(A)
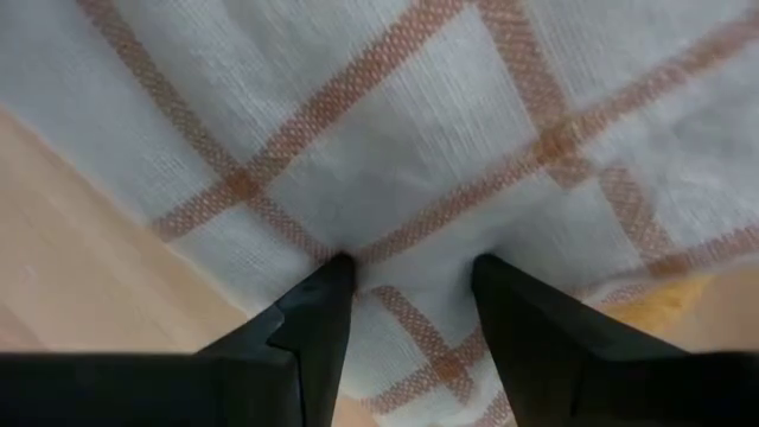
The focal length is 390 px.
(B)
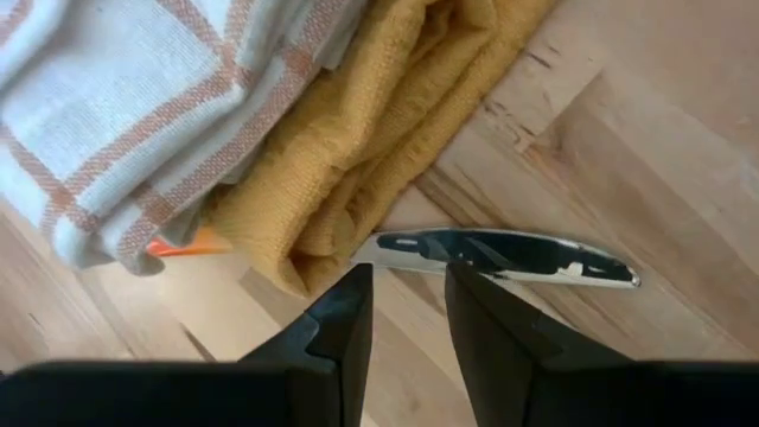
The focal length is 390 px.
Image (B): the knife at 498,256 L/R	right
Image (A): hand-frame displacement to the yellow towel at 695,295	right by 7 centimetres, down by 0 centimetres, back by 1 centimetre
